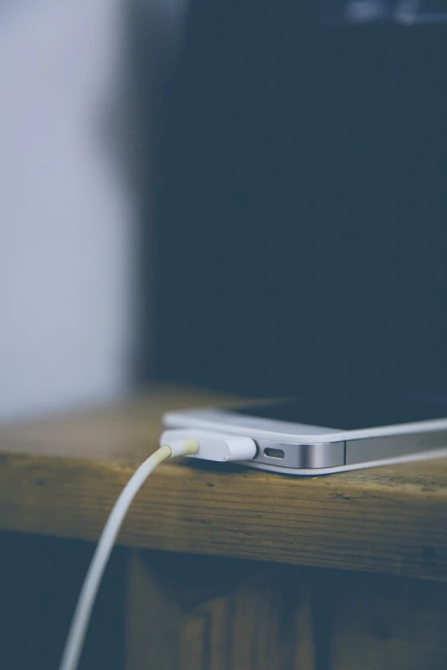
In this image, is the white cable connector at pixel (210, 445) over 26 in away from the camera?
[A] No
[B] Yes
A
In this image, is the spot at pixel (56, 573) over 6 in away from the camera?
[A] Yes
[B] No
A
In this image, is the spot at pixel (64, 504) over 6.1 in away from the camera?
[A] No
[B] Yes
B
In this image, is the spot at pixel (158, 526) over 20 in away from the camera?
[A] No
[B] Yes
A
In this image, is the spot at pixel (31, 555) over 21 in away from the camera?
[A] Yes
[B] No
B
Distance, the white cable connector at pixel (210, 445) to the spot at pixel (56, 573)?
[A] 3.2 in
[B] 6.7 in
A
